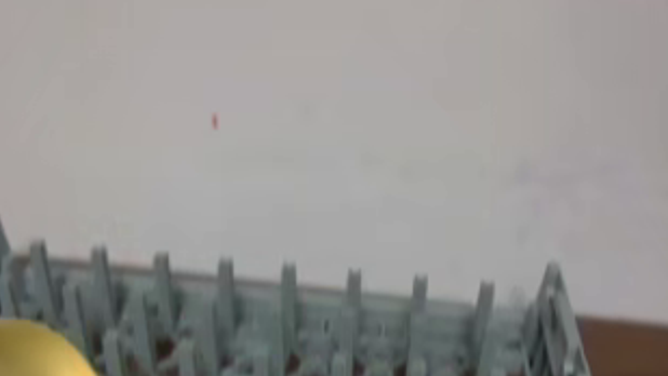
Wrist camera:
[request] What distance is the point at [163, 74] from the camera at? Tell me briefly.
[reply] Looks like 64 cm.
[request] How far into the scene is the point at [368, 63], counting from the camera? Tell me briefly.
[reply] Roughly 61 cm from the viewpoint.
[request] Which object has the greater depth, the point at [219, 232] or the point at [89, 348]? Tell me briefly.
[reply] The point at [219, 232], it's more distant.
[request] Along the viewing direction, how far away is the point at [44, 310]? Tell me briefly.
[reply] Roughly 60 cm from the viewpoint.
[request] Camera-to-point at [139, 117] range? Tell me briefly.
[reply] Roughly 66 cm.
[request] Please tell me the depth of the point at [433, 197] as seen from the camera. Tell me briefly.
[reply] Maybe 64 cm.
[request] If you stretched a string from the point at [89, 348] straight to the point at [163, 74], how long would it be? Tell me briefly.
[reply] Somewhere around 25 cm.
